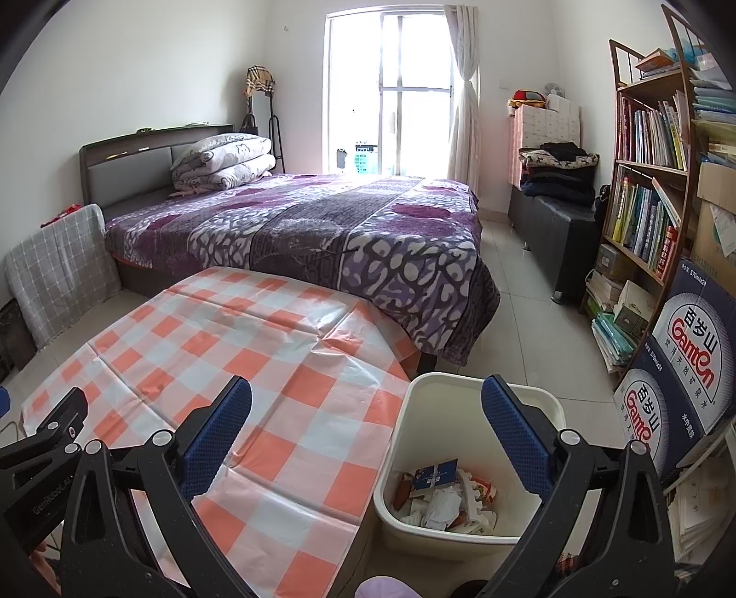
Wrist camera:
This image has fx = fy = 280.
Operator: whats closer to the camera the spot at x=475, y=137 or the spot at x=126, y=289
Reply in plain English.
Robot: The spot at x=126, y=289.
Operator: Say how much deeper the spot at x=433, y=322 sits than the spot at x=195, y=425. Reply in plain English.
Robot: The spot at x=433, y=322 is 0.472 metres farther back.
Operator: How far is the spot at x=252, y=101 from where the picture was taken? Reply in plain English.
Robot: Somewhere near 2.065 metres.
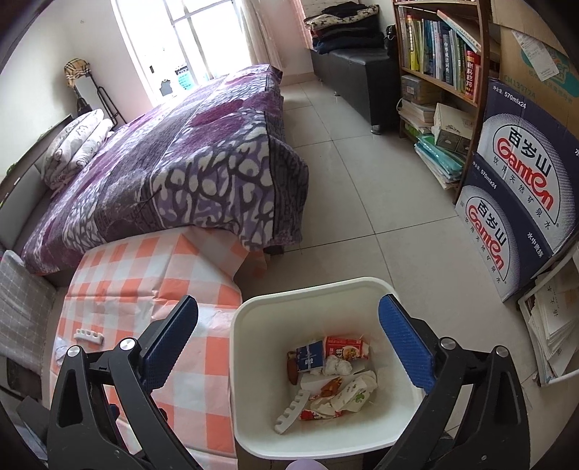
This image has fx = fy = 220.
Operator: whats closer to the camera the spot at x=329, y=152 or the spot at x=293, y=217
Reply in plain English.
Robot: The spot at x=293, y=217.
Operator: Say how much deeper the spot at x=353, y=147 sits than the spot at x=228, y=291. Reply in plain English.
Robot: The spot at x=353, y=147 is 0.577 metres farther back.
Operator: How far is the spot at x=273, y=253 from where the picture was taken? Reply in plain English.
Robot: Somewhere near 0.648 metres.
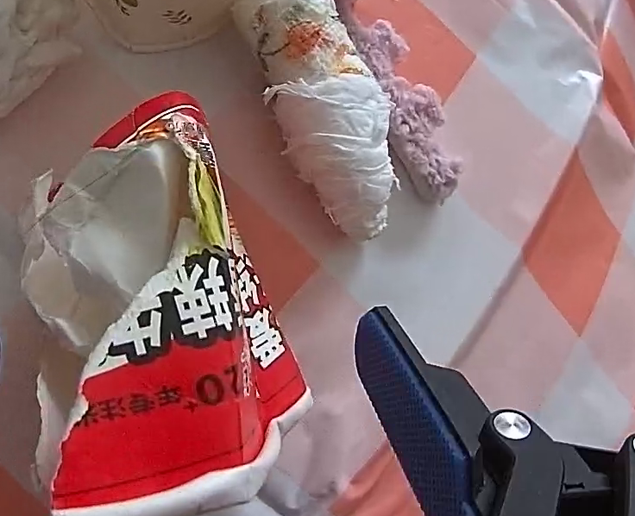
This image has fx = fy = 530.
Operator: whats closer to the camera the spot at x=184, y=478 or the spot at x=589, y=126
Reply in plain English.
Robot: The spot at x=184, y=478.
Operator: Say how much deeper the spot at x=373, y=154 sits than the spot at x=391, y=361. Reply in plain English.
Robot: The spot at x=373, y=154 is 0.042 metres farther back.
Operator: How far is the spot at x=349, y=395 from where the picture was taken? Reply in plain English.
Robot: Somewhere near 0.166 metres.
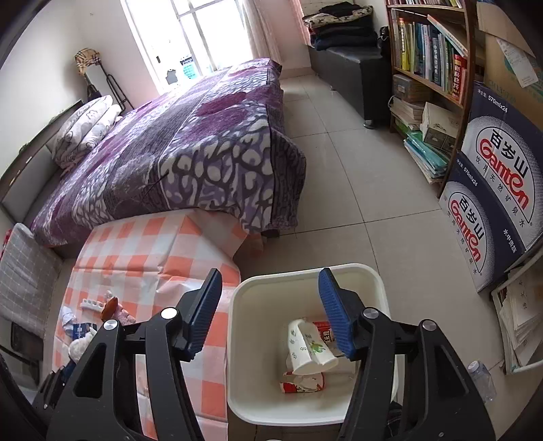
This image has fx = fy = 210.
Operator: whats closer to the camera the spot at x=160, y=87 or the spot at x=143, y=110
Reply in plain English.
Robot: The spot at x=143, y=110.
Operator: Say how much deeper the spot at x=387, y=196 sits than the spot at x=427, y=275. Reply in plain English.
Robot: The spot at x=387, y=196 is 0.201 metres farther back.
Operator: How far is the spot at x=323, y=234 from where the picture was taken? Reply in plain English.
Robot: Somewhere near 0.634 metres.
